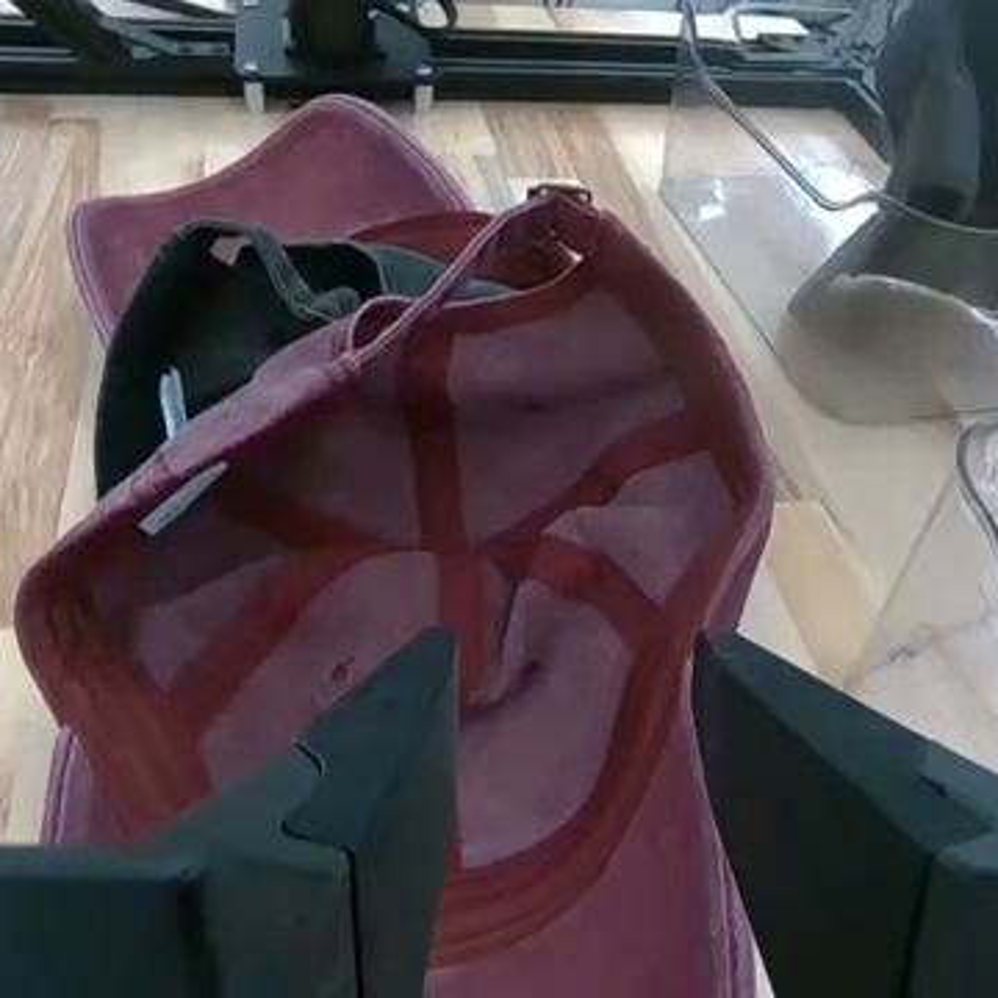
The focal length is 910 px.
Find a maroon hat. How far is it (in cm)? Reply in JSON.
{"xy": [478, 469], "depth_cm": 29.1}
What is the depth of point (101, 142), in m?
0.518
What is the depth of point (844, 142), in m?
0.618
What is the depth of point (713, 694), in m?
0.097
